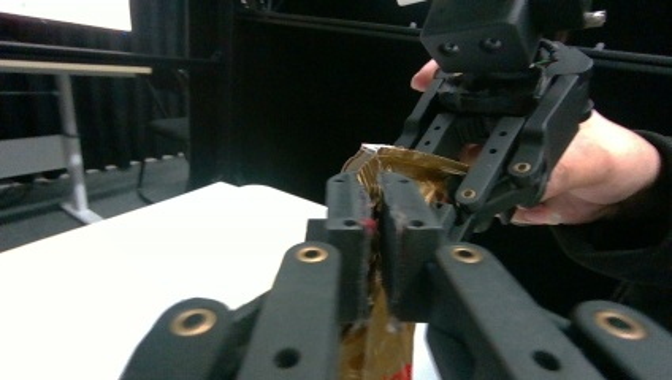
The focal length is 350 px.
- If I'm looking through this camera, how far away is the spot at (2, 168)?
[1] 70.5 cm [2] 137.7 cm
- [2] 137.7 cm
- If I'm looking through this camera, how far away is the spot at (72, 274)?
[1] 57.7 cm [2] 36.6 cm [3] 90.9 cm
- [2] 36.6 cm
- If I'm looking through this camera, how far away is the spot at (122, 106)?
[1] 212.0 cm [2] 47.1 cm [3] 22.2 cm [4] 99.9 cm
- [1] 212.0 cm
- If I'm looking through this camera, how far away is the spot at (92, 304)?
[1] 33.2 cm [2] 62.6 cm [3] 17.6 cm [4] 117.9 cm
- [1] 33.2 cm
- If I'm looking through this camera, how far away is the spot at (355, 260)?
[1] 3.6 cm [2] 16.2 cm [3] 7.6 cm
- [3] 7.6 cm
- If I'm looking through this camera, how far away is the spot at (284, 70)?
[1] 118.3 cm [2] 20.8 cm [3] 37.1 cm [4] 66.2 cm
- [1] 118.3 cm
